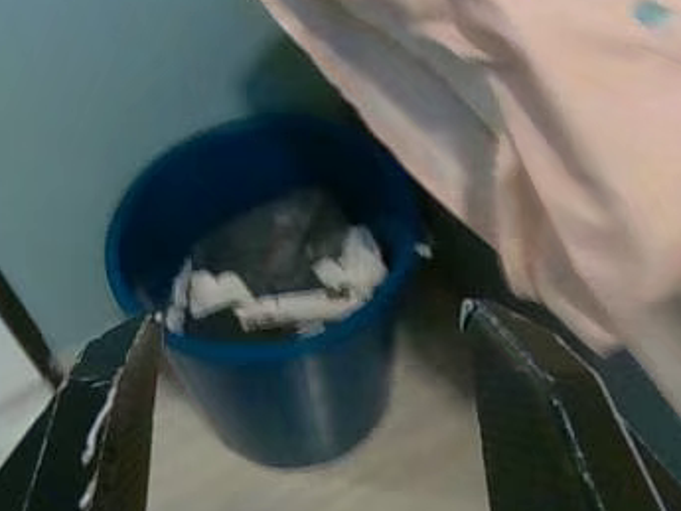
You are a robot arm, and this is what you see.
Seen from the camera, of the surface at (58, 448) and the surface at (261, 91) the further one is the surface at (261, 91).
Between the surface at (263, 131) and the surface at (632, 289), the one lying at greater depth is the surface at (263, 131).
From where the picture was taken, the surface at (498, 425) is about 104 mm away.
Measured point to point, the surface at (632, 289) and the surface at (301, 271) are 406 mm apart.
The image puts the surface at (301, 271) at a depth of 826 mm.
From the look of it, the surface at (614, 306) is 483 mm from the camera.
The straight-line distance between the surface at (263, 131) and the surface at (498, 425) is 747 mm.
